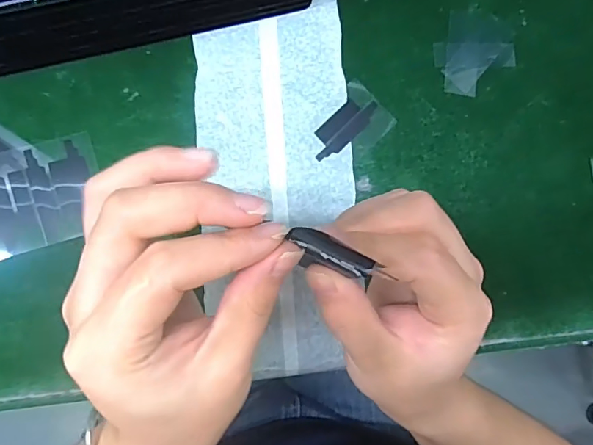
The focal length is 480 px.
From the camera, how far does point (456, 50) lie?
0.304m

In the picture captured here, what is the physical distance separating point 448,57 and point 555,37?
77 millimetres

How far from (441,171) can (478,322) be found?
0.437 feet

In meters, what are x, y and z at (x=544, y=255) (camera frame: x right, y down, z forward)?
(0.157, 0.021, 0.299)

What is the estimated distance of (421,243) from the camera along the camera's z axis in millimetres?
169

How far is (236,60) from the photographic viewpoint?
0.931 ft

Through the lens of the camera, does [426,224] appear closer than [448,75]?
Yes

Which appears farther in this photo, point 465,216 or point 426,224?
point 465,216

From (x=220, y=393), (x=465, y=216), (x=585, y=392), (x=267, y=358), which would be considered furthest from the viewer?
(x=585, y=392)

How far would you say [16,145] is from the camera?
0.260 meters

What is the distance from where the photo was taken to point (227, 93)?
0.281 meters

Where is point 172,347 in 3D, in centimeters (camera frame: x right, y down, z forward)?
(-4.1, 4.1, 15.8)

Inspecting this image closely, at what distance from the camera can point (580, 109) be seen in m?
0.310

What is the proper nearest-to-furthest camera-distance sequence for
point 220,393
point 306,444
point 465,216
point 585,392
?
point 220,393 → point 465,216 → point 306,444 → point 585,392

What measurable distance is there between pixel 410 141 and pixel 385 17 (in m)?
0.081

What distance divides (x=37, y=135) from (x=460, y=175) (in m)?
0.248

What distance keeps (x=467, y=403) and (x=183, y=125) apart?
215 millimetres

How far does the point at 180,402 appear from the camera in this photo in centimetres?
16.0

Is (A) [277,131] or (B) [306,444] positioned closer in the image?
(A) [277,131]

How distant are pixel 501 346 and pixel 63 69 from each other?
303 millimetres

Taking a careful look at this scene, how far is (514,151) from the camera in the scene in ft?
0.992

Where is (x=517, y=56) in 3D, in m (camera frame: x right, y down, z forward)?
(0.143, -0.107, 0.307)

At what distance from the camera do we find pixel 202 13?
0.864 feet
